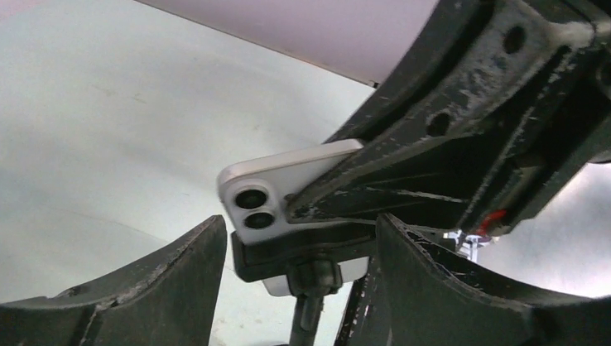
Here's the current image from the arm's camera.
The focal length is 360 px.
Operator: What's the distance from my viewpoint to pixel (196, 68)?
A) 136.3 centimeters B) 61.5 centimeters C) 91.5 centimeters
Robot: B
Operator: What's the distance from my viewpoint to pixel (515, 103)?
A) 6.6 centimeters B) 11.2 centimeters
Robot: B
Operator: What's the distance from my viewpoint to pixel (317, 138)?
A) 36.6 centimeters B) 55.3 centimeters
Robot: B
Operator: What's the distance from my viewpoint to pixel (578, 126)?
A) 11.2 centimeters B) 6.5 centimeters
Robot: A
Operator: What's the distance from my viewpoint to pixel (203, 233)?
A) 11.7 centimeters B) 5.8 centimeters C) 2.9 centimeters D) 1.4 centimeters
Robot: A
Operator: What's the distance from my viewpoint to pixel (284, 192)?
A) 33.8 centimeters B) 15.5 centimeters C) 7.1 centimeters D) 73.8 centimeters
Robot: B
